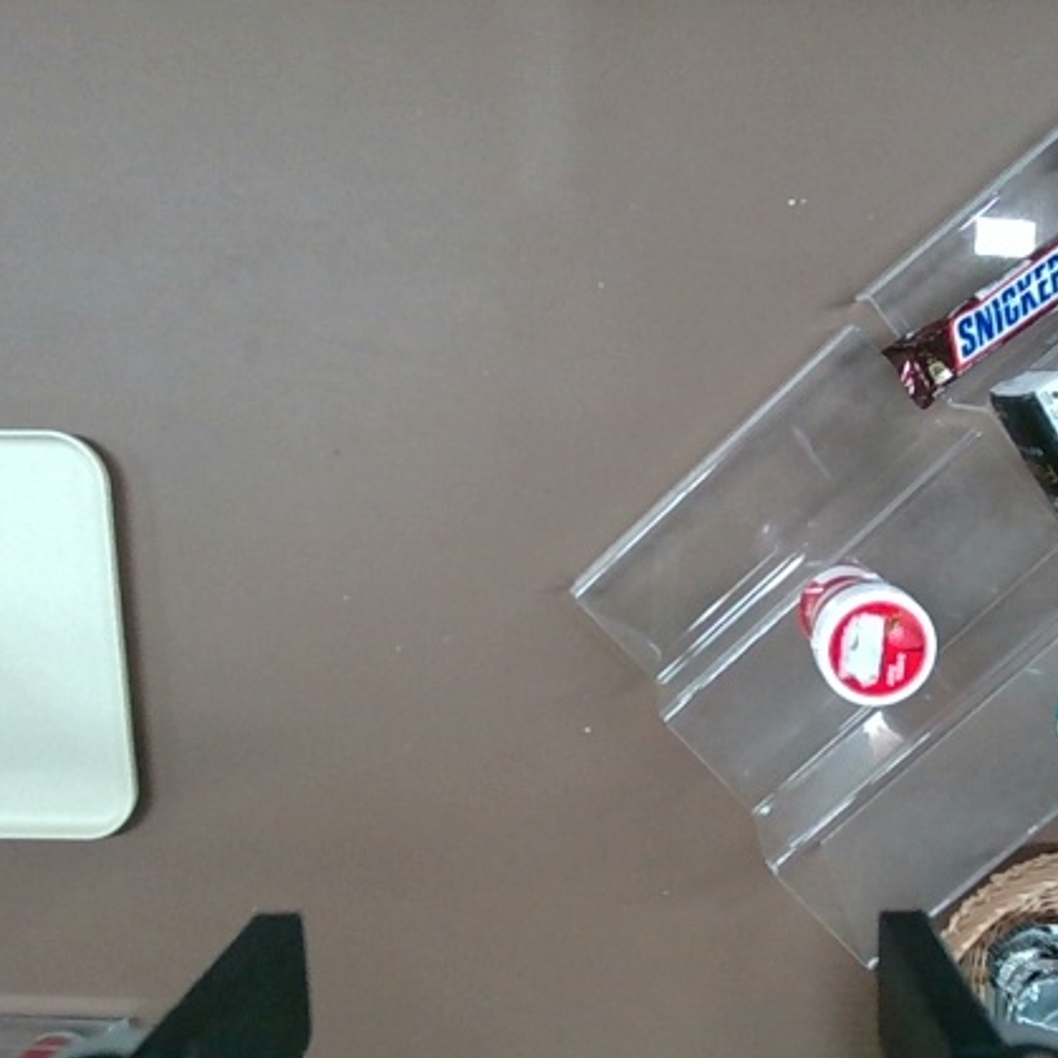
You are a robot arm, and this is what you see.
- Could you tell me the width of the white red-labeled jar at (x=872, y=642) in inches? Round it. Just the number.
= 2
